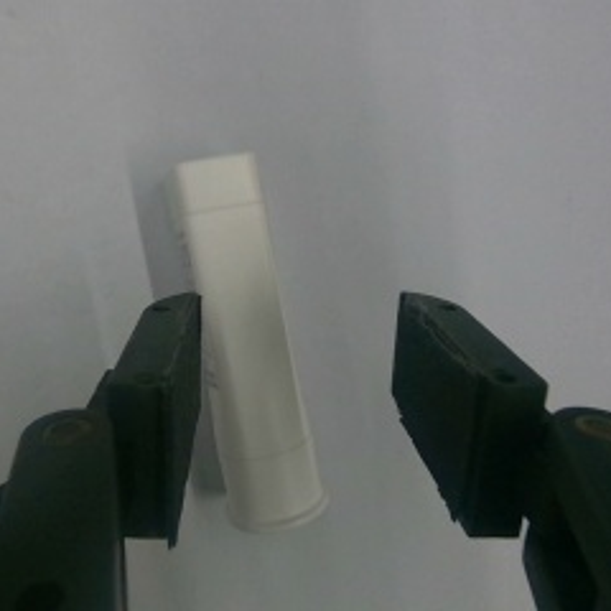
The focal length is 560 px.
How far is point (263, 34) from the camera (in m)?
0.145
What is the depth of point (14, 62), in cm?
12.9
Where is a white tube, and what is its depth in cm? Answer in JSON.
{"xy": [245, 344], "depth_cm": 13.0}
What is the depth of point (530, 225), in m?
0.176
